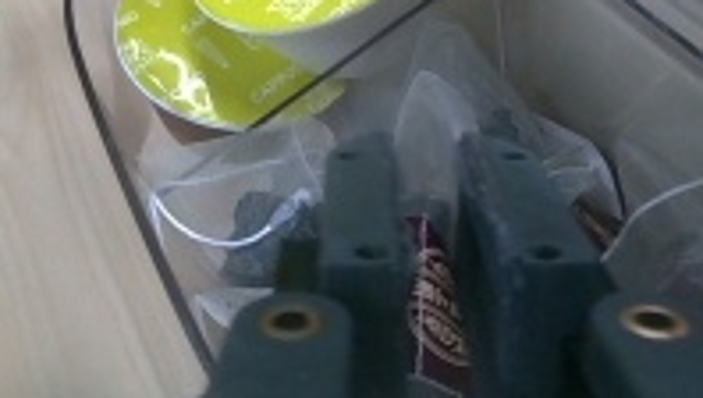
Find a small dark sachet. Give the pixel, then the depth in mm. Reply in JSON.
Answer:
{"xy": [438, 321], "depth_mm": 94}

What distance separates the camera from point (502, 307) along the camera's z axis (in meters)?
0.077

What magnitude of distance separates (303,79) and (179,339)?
109mm

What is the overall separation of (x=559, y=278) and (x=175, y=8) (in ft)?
0.381

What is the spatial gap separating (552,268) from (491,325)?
0.011 meters

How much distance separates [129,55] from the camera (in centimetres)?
15.7

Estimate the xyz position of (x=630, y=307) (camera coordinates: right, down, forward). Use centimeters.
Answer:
(2.5, 1.0, 6.9)

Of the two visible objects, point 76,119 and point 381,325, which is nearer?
point 381,325

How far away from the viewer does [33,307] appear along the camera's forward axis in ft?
0.814

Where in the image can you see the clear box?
[552, 51]

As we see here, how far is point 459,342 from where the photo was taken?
0.093m

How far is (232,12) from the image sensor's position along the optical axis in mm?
135

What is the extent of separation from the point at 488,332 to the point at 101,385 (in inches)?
6.85

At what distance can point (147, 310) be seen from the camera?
0.238 metres

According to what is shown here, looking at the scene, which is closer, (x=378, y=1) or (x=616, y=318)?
(x=616, y=318)

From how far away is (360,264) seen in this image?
2.99 inches

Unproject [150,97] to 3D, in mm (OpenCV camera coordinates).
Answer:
(-40, -21, 155)

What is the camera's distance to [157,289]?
0.241 metres

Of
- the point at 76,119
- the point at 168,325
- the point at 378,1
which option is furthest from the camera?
the point at 76,119
